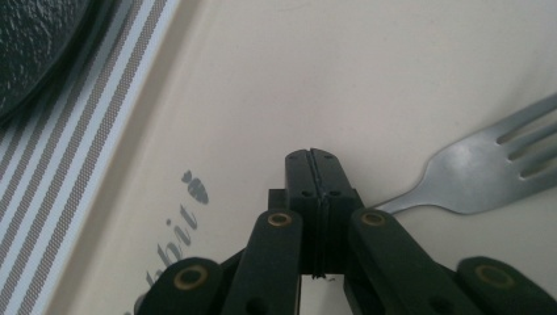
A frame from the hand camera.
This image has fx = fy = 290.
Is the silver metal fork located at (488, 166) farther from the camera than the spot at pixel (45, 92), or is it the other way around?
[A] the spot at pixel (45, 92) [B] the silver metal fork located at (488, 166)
A
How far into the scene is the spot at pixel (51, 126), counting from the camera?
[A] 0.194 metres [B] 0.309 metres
A
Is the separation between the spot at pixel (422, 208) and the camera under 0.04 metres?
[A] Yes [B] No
B
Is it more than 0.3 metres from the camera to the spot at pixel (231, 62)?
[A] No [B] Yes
A
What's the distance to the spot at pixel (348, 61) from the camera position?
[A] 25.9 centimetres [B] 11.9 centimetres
B
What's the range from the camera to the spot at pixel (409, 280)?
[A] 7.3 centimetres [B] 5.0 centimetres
B
